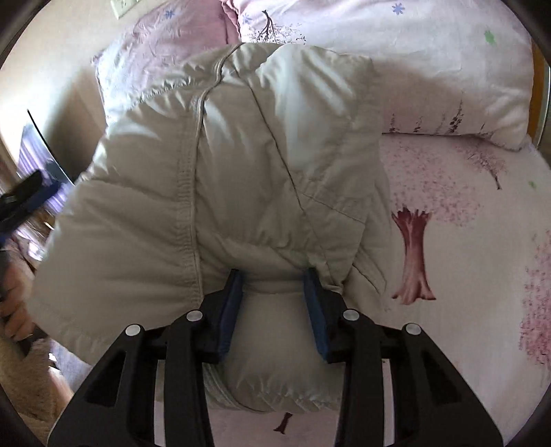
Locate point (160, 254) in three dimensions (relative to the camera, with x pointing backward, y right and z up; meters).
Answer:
(-0.092, -0.055, -0.015)

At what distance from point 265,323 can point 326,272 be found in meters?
0.041

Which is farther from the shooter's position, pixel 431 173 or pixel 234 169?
pixel 431 173

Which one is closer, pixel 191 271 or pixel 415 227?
pixel 191 271

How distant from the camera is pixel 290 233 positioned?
0.104 meters

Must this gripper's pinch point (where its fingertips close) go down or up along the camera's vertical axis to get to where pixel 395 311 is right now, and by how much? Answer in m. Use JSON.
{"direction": "down", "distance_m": 0.029}

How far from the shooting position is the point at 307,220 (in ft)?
0.333

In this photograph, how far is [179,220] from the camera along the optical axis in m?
0.093

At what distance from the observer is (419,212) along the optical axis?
0.174 meters

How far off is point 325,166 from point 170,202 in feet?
0.249

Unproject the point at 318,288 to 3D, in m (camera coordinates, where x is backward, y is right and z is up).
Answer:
(-0.092, 0.020, -0.030)

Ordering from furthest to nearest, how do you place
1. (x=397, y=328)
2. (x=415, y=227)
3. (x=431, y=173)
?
(x=431, y=173) > (x=415, y=227) > (x=397, y=328)

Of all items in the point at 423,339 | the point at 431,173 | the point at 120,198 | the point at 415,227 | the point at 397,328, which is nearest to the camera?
the point at 423,339

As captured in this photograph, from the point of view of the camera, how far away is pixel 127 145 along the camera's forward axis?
0.312 feet

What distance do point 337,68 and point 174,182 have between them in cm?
10.8

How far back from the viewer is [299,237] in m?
0.105

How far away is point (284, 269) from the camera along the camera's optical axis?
0.106 m

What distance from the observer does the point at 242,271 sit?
0.106m

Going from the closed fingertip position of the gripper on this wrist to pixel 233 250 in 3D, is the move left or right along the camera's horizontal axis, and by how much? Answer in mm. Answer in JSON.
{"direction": "left", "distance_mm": 21}

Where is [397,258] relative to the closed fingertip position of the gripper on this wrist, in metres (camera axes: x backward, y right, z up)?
(-0.025, 0.101, 0.008)

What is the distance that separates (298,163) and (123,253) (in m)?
0.097

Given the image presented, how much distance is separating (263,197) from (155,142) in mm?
67

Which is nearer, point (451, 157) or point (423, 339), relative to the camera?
point (423, 339)

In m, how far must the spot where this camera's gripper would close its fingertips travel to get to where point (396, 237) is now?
0.116

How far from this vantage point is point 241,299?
0.104 metres

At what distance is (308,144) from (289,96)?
0.102 ft

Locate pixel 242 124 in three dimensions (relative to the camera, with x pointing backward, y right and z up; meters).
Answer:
(-0.099, -0.016, 0.050)
